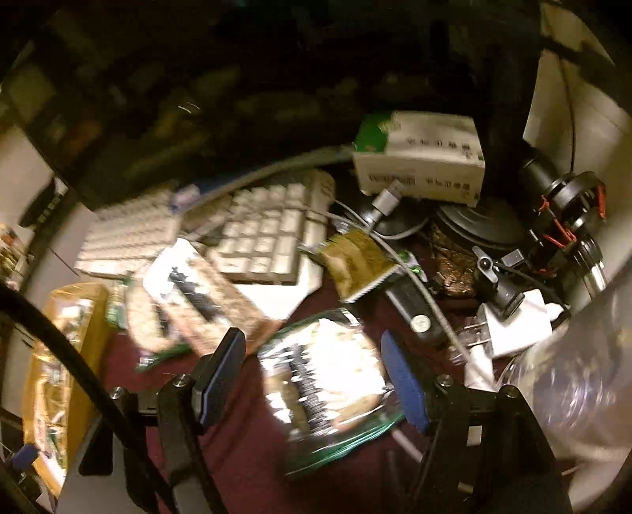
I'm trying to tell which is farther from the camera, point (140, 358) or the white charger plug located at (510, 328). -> That would be point (140, 358).
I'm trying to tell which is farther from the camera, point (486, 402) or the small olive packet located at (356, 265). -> That would be the small olive packet located at (356, 265).
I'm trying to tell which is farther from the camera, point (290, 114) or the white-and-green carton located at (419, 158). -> That would be point (290, 114).
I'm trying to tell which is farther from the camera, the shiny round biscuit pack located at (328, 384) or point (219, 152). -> That would be point (219, 152).
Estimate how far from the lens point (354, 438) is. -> I'd say 112 millimeters.
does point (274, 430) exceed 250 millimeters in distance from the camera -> nope
